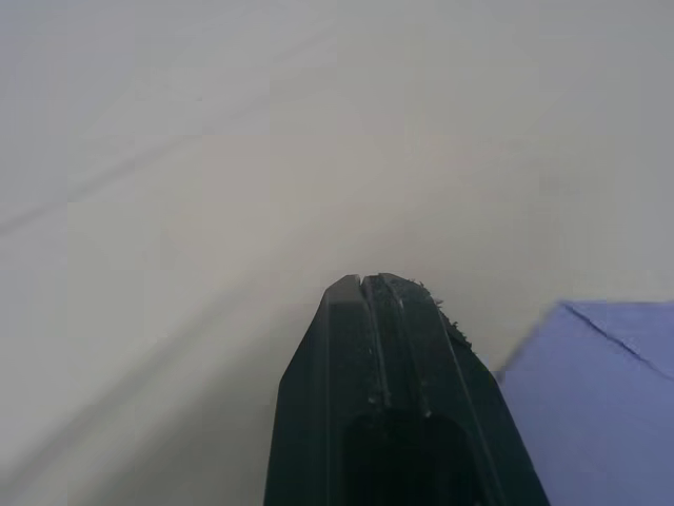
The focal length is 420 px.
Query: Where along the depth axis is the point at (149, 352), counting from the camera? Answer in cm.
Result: Roughly 11.3 cm.
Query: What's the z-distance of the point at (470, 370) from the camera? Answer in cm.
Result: It's roughly 6.2 cm from the lens.
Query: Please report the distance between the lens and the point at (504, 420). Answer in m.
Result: 0.059 m, roughly.
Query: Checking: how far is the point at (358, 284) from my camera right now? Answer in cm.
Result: The depth is 8.3 cm.
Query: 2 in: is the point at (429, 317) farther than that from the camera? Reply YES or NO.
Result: YES
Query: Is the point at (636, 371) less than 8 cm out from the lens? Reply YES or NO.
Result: NO
